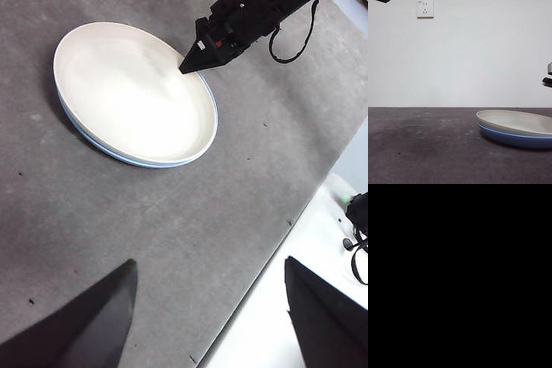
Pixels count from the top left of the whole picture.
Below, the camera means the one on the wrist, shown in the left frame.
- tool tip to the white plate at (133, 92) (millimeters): 369
